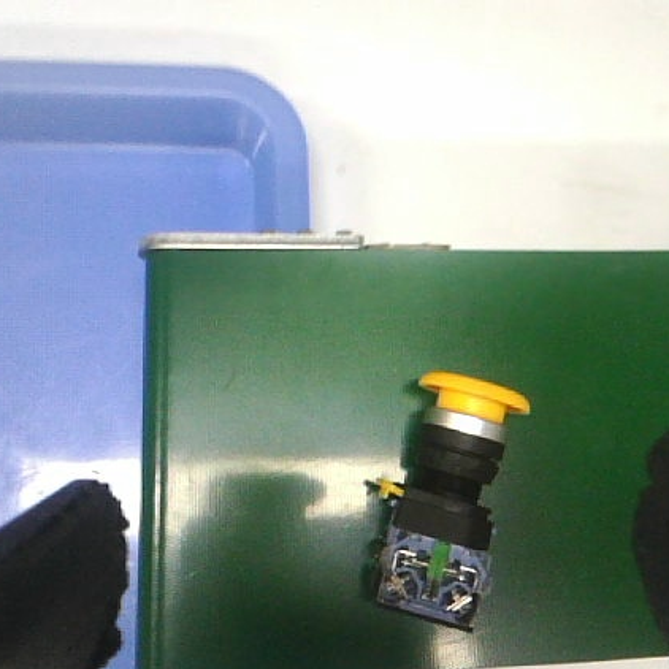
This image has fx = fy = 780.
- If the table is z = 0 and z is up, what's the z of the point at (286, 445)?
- roughly 0.067 metres
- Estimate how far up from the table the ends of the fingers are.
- roughly 0.216 metres
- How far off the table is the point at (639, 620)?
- roughly 0.071 metres
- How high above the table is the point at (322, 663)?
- roughly 0.071 metres
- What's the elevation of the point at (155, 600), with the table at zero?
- roughly 0.067 metres
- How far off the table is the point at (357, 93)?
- roughly 0.000 metres
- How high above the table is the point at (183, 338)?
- roughly 0.065 metres
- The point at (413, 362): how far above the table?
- roughly 0.067 metres
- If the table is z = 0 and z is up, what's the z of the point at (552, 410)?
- roughly 0.069 metres
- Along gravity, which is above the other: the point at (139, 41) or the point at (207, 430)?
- the point at (207, 430)
